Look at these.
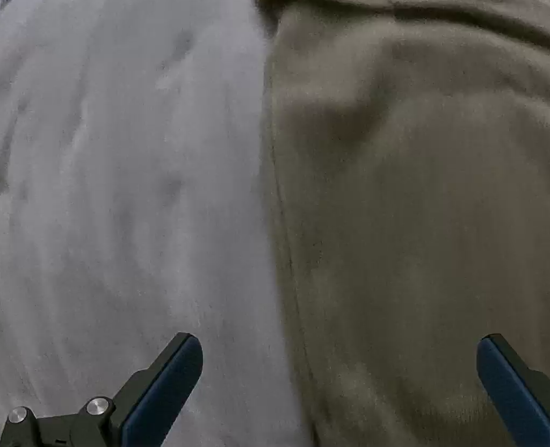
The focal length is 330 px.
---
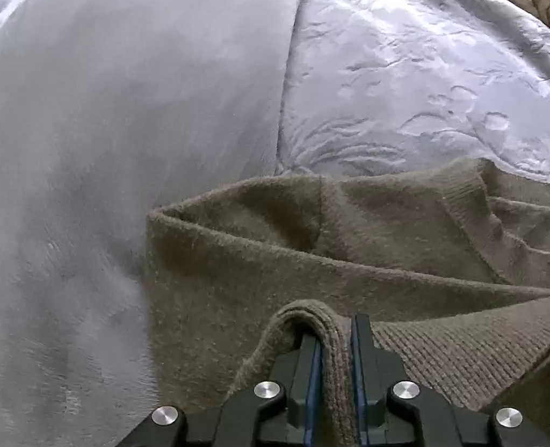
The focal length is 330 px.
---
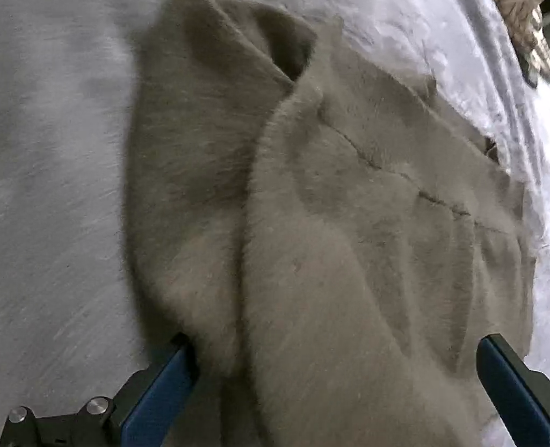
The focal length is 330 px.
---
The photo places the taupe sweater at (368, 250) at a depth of 17.9cm.
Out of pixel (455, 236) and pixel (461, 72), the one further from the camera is pixel (461, 72).
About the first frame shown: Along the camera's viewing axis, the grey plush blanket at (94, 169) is 20.6cm out.
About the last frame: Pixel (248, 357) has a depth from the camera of 11.7cm.
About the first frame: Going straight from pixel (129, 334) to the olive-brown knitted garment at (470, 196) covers 21.6cm.
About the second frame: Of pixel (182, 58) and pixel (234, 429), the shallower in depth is pixel (234, 429).
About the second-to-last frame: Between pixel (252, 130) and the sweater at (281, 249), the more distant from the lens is pixel (252, 130).
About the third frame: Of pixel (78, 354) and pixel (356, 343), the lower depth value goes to pixel (78, 354).
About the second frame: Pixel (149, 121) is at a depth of 18.8cm.
